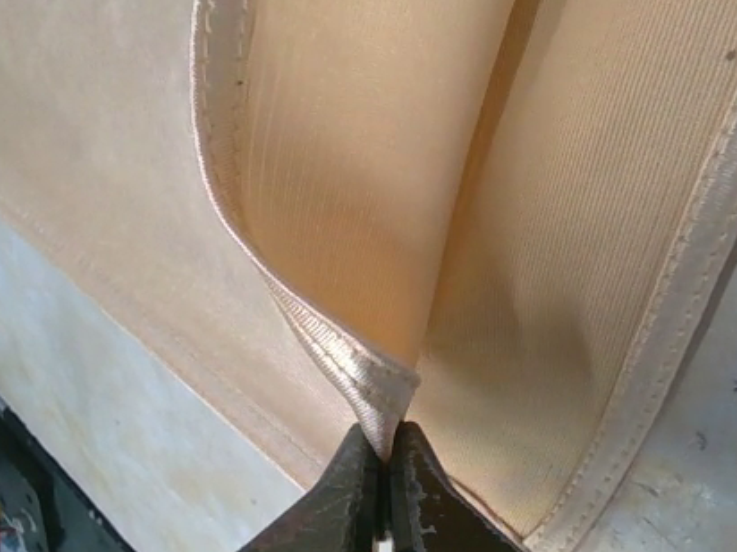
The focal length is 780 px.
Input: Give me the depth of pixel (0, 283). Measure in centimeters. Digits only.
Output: 32.9
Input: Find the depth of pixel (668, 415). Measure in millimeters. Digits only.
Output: 119
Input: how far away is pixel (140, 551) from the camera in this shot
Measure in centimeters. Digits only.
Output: 32.9
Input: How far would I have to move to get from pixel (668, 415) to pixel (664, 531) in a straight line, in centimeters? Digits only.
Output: 2.3
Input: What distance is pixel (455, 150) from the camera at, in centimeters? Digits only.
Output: 13.3
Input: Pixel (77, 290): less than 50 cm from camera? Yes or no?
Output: yes
